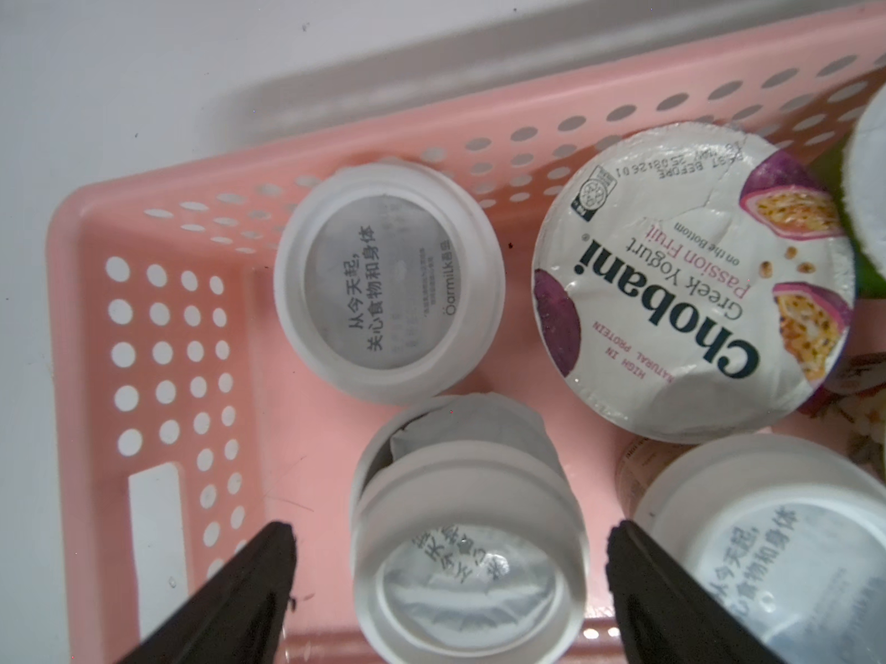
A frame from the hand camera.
<question>The wide Chobani cup @ 690,281 is the target. How far do I shift sideways and vertically to align?
a: left 0.076 m, up 0.046 m
b: right 0.076 m, up 0.046 m
c: right 0.076 m, down 0.046 m
d: left 0.076 m, down 0.046 m</question>
<answer>b</answer>
<question>Before grasping the white-lidded yogurt cup @ 466,552, what lateral and vertical alignment move is needed?</question>
<answer>right 0.004 m, down 0.009 m</answer>
<question>The wide Chobani cup @ 690,281 — depth?
a: 0.222 m
b: 0.119 m</question>
<answer>b</answer>
